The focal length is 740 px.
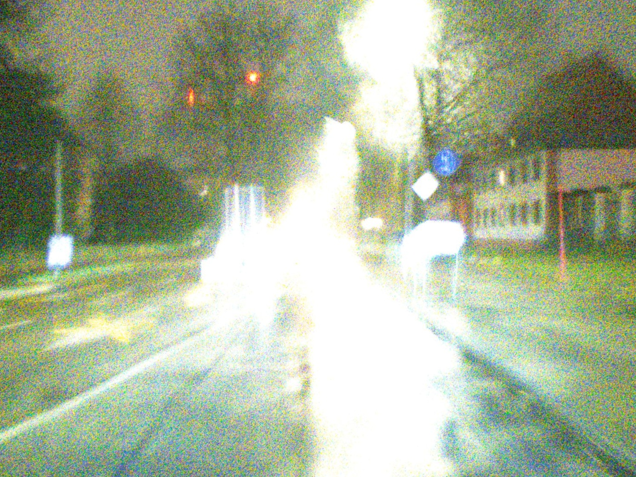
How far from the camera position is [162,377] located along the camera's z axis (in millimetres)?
8084

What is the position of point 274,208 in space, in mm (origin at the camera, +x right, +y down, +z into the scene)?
(-1473, -973, 24965)

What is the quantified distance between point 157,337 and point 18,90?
22.3 metres

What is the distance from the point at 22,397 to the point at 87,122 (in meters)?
49.2

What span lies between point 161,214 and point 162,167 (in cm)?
561

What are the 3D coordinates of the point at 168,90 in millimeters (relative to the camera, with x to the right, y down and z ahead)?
(-8282, -7775, 40436)

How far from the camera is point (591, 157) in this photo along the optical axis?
48851 millimetres

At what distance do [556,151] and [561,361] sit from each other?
137 feet

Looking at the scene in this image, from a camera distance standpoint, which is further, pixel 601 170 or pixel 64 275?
pixel 601 170

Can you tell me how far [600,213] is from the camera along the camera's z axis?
40.2 metres

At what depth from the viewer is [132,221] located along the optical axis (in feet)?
184

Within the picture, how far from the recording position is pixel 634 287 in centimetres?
1757

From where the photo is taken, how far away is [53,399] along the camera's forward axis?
23.0ft

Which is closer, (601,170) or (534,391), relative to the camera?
(534,391)

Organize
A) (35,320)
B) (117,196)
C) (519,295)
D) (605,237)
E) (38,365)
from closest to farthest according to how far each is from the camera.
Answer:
(38,365)
(35,320)
(519,295)
(605,237)
(117,196)

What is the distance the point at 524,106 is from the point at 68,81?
20.1 meters

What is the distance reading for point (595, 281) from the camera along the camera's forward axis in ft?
65.8

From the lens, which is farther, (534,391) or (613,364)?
(613,364)

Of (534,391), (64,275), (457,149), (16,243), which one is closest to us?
(534,391)

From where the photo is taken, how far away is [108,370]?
8298 millimetres

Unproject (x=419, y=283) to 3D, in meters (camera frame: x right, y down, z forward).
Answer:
(2.86, 1.20, 20.69)

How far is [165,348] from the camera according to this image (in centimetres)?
1006

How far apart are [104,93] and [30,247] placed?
25485mm
